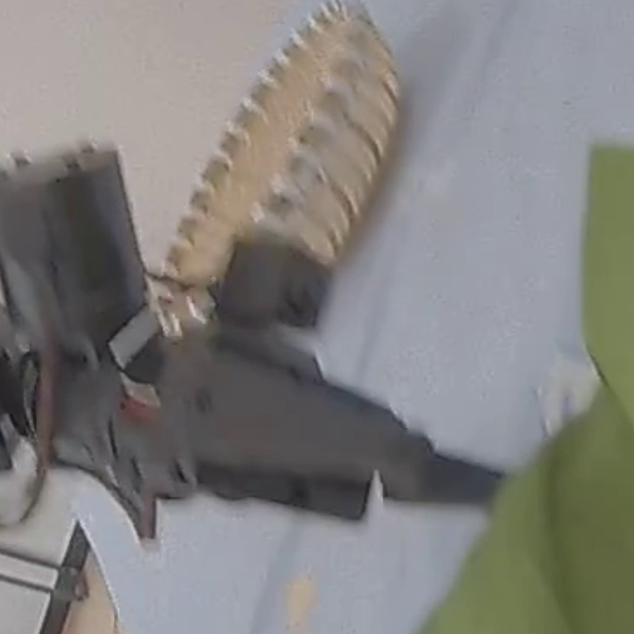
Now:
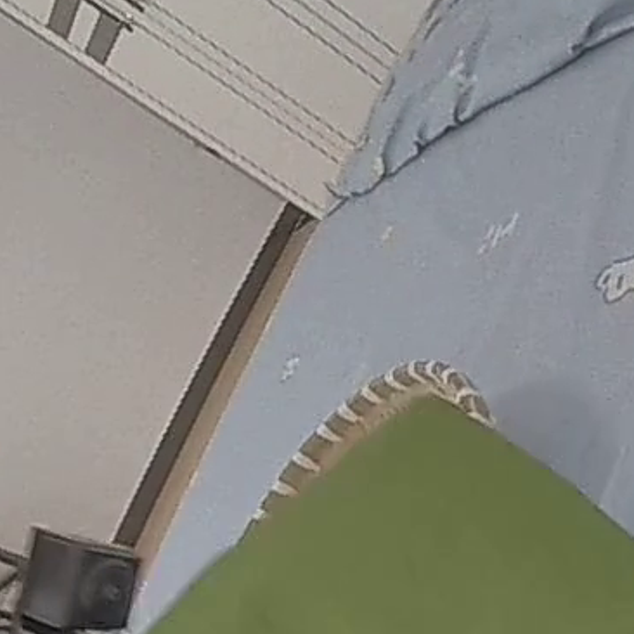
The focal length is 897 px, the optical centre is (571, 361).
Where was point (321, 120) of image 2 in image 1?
out of view
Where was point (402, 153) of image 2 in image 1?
out of view
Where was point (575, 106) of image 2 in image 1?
out of view
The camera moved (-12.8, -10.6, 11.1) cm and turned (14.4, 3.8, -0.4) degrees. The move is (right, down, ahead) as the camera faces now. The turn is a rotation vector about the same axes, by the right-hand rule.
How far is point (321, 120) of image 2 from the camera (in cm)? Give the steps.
Same point in image 1: out of view, so can't triangulate
Depth ~ 209.5 cm
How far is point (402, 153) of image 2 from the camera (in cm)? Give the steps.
Same point in image 1: out of view, so can't triangulate
Depth ~ 113.1 cm
